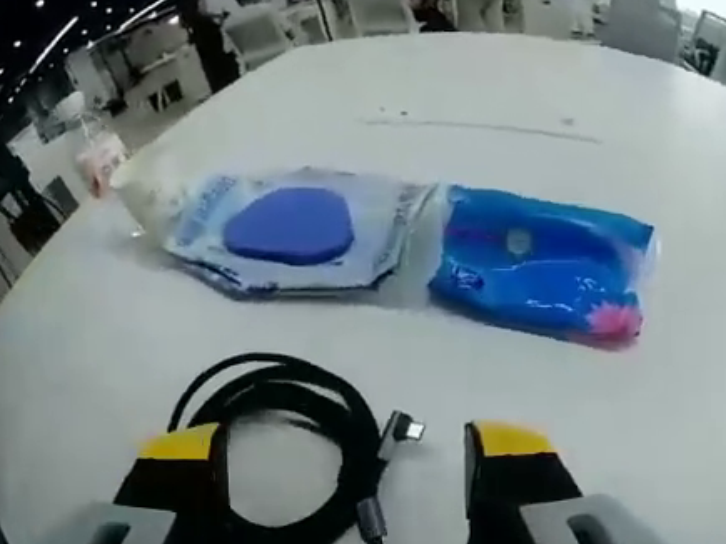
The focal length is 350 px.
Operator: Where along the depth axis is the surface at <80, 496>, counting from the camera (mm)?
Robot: about 139mm
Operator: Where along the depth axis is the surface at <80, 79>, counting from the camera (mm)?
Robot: about 3431mm
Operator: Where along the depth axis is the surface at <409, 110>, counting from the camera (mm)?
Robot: about 396mm
